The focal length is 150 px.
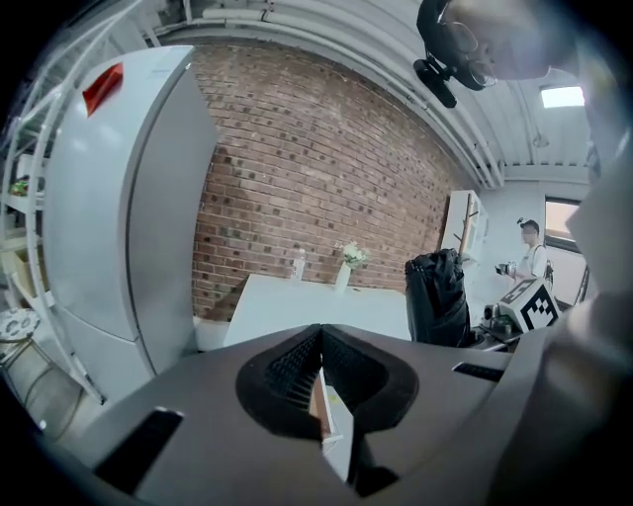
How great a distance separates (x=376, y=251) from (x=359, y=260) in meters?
0.359

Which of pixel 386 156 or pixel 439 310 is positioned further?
pixel 386 156

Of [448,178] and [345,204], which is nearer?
[345,204]

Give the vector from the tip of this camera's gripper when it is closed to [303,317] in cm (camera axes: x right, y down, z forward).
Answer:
(-7.0, 21.4, 46.6)

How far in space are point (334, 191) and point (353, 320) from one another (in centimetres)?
77.2

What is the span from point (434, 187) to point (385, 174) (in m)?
0.728

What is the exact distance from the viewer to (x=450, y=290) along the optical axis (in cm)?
13.0

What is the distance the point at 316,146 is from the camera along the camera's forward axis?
32.55 inches

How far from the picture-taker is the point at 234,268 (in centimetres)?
82.7

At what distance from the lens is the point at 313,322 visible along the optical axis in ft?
1.849

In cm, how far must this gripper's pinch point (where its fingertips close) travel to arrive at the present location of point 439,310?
12.9

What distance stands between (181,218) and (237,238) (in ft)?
1.092

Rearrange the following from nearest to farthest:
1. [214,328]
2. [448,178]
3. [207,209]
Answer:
[207,209]
[214,328]
[448,178]

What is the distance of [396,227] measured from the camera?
115.8 centimetres

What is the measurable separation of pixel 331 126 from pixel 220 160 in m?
0.735

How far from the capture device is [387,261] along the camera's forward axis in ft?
3.926

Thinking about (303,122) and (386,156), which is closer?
(303,122)

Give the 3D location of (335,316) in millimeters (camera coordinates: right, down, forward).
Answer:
(79, 295, 644)

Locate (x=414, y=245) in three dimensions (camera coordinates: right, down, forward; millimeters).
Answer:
(921, -62, 1281)

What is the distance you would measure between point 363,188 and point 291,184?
50.9cm

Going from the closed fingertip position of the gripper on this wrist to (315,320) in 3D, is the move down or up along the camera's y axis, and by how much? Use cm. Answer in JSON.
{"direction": "down", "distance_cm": 22.8}

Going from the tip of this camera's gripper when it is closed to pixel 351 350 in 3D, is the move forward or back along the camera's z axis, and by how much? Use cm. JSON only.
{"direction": "back", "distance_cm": 3.8}

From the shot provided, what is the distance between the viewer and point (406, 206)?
115.8 centimetres

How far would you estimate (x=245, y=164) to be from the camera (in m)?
0.727

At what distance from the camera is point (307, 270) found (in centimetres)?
98.1

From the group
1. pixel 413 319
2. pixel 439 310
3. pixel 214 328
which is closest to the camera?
pixel 439 310

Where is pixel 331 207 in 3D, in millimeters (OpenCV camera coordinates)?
(88, -294, 944)
